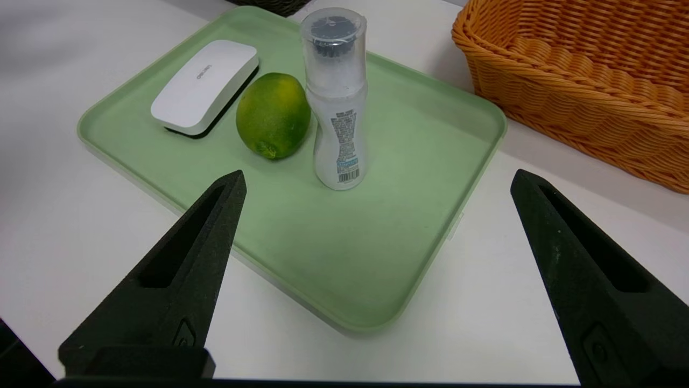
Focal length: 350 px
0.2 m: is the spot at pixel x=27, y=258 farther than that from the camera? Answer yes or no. Yes.
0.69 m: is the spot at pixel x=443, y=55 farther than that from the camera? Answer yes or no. No.
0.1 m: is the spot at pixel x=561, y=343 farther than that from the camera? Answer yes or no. Yes.
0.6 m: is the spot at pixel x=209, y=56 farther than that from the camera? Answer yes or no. No.
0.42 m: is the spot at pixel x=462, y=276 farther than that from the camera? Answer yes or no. No.
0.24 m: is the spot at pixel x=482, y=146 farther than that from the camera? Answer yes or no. Yes.
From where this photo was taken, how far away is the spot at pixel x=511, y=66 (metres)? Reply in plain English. The spot at pixel x=511, y=66 lies at roughly 0.280 m from the camera.
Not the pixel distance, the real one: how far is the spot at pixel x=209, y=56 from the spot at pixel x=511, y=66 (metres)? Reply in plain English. In the real scene, the spot at pixel x=209, y=56 and the spot at pixel x=511, y=66 are separated by 0.303 m, point to point.
